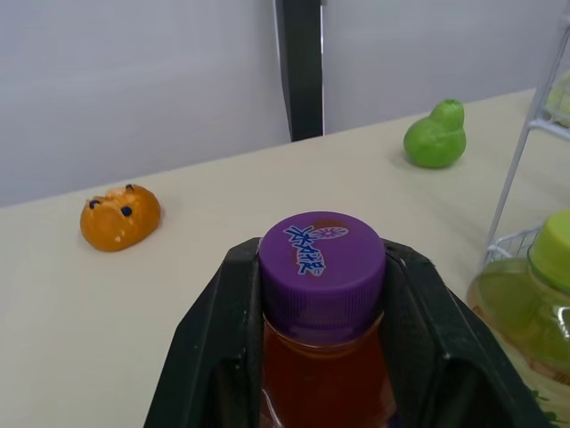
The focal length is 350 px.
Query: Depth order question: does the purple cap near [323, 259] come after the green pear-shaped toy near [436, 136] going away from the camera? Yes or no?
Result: No.
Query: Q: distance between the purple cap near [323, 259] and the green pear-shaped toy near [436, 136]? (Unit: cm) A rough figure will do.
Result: They're about 41 cm apart.
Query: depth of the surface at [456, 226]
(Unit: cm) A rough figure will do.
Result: Somewhere near 36 cm.
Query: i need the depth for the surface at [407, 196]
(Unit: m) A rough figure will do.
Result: Estimated at 0.42 m.
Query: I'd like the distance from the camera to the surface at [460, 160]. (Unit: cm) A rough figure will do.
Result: About 47 cm from the camera.
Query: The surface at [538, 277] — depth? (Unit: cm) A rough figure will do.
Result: It's about 13 cm away.
